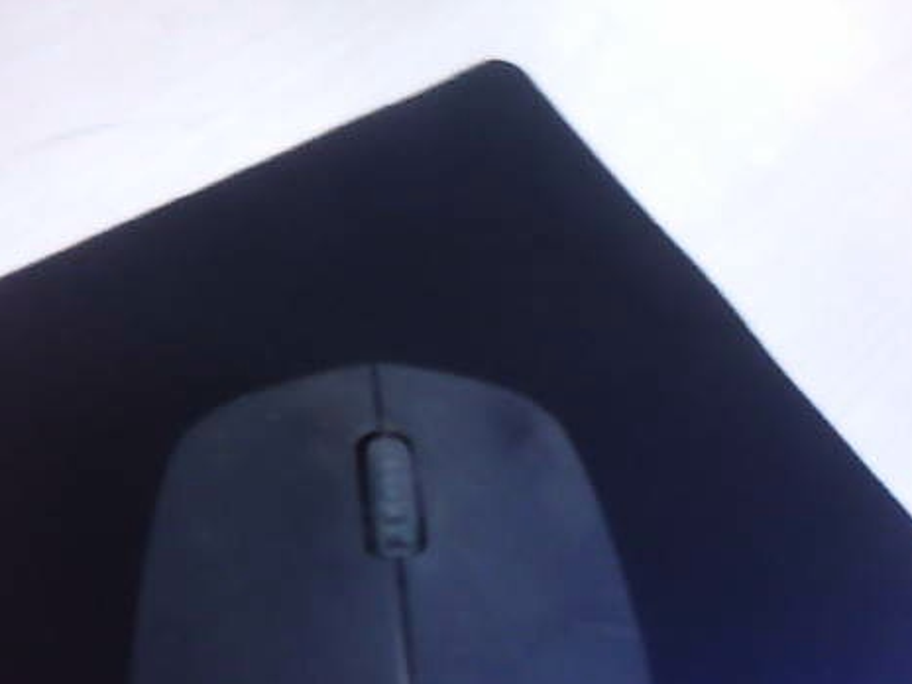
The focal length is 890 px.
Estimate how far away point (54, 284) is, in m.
0.17
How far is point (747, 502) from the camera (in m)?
0.19
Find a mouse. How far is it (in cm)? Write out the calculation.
Pixel: (394, 637)
Opposite edges: (134, 636), (641, 636)
Size in the image = 641 - 134 = 507 px
True size ≈ 5.9 cm
Distance from the camera = focal length * true size / size in the image = 890 * 5.9 / 507 = 10.4 cm
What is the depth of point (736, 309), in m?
0.21
